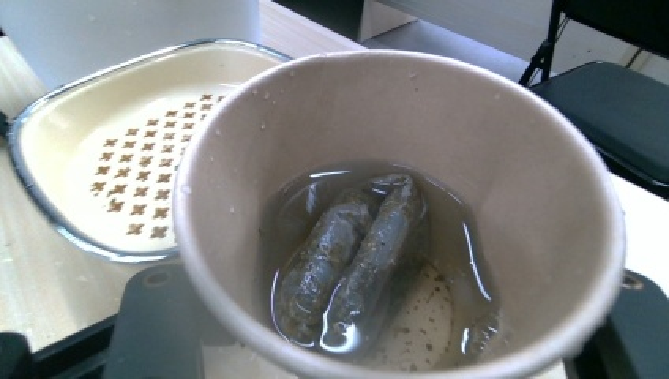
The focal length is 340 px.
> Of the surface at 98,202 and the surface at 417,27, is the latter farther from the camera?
yes
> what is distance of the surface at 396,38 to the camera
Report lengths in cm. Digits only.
200.4
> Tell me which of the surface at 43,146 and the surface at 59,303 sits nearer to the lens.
surface at 43,146
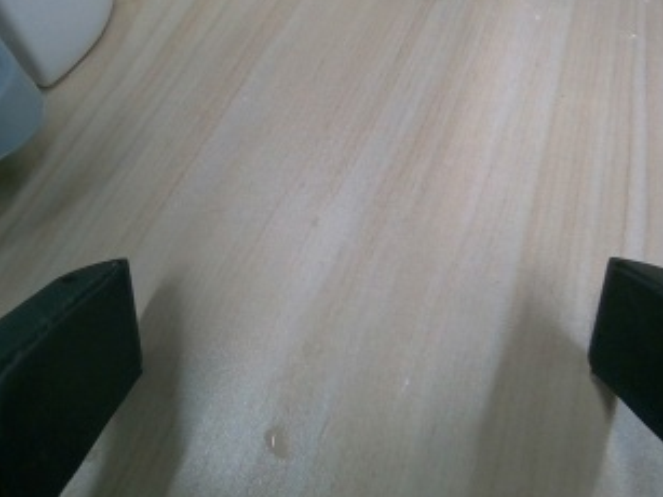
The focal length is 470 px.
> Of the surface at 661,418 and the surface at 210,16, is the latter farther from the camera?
yes
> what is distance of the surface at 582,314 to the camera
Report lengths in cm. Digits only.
10.5
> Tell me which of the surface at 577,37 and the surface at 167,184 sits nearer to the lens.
surface at 167,184
